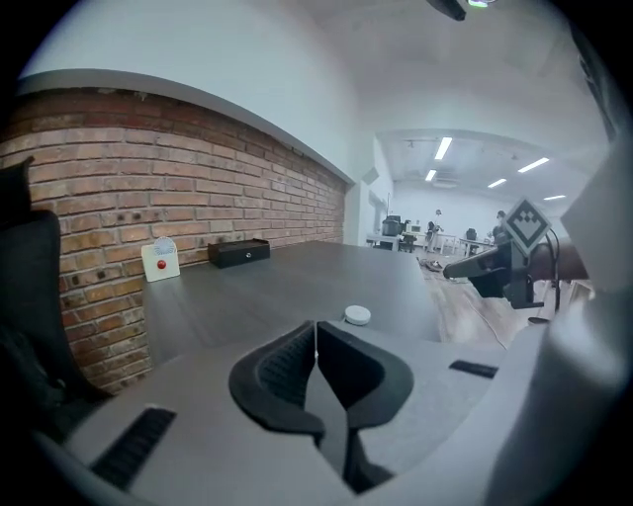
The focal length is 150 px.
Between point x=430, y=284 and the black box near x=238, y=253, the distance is 2817 mm.
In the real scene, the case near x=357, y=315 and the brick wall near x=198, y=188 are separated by 726 mm, point to point.
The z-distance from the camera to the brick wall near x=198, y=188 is 499 mm.
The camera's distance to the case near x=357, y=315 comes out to 277 mm.
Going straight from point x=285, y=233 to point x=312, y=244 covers 219 mm.
